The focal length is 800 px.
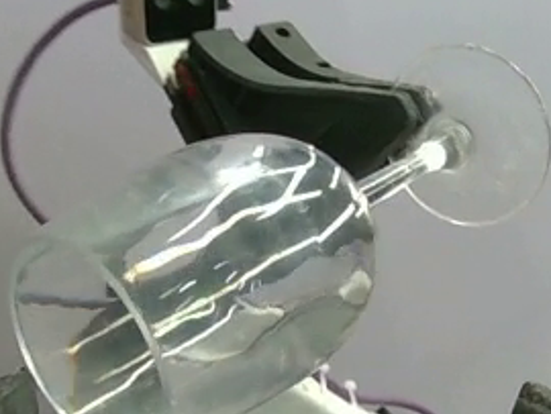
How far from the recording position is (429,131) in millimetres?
313

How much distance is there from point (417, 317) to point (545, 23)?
1.074 ft

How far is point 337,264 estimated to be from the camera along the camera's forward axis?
7.86 inches

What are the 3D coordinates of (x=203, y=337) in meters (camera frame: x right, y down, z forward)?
(-0.016, 0.029, 0.173)

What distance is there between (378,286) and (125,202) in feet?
2.29

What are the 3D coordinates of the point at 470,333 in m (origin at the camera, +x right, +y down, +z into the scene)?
(0.217, 0.141, 0.880)

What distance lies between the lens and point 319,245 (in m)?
0.20

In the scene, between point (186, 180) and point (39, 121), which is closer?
point (186, 180)

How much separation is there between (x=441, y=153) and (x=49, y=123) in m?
0.58

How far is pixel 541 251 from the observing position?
866 millimetres

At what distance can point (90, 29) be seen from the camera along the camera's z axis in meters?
0.80

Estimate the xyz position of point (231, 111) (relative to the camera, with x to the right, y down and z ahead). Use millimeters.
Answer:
(-19, -42, 362)

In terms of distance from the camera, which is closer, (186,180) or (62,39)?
(186,180)

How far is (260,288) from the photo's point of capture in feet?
0.60

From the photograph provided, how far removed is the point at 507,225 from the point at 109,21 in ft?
1.50

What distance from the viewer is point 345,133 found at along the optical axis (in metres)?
0.32

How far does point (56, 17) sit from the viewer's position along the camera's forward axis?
793 millimetres

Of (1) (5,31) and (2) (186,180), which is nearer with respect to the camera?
(2) (186,180)

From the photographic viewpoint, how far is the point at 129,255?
16.7 centimetres

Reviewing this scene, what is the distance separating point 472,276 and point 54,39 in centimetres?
49.4
